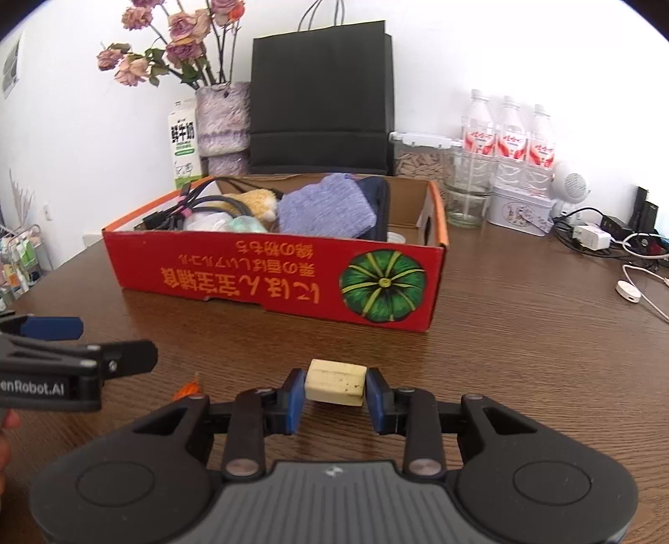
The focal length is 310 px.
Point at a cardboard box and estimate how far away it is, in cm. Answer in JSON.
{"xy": [379, 284], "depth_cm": 21.0}
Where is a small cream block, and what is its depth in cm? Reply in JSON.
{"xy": [335, 382], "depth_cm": 13.5}
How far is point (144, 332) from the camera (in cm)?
22.8
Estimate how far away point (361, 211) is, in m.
0.236
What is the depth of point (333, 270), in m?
0.212
